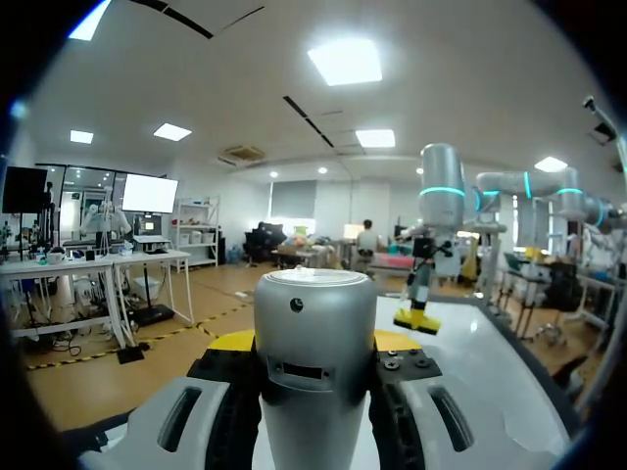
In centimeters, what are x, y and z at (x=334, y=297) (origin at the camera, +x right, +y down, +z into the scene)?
(0.6, 1.9, 7.1)

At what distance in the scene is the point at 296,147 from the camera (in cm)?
376.3

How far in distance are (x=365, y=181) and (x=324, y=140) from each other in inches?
80.31

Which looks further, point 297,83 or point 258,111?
point 258,111

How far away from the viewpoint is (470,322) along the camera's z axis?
489 mm

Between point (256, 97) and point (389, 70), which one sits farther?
point (256, 97)

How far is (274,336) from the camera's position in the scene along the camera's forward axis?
0.235 feet

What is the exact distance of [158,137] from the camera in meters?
2.61

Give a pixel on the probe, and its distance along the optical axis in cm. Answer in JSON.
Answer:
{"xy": [315, 299], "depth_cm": 7.0}

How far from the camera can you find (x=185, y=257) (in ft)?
5.23

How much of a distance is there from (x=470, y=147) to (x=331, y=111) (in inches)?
97.34

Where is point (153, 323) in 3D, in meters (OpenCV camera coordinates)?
(-1.689, 0.834, 1.504)

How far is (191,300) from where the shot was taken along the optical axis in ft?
7.66

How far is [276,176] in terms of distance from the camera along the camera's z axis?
5445 millimetres

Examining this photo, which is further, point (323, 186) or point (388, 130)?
point (323, 186)

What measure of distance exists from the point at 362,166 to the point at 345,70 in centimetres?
296.4

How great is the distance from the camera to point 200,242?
4.17 metres

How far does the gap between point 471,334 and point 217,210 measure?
5176mm
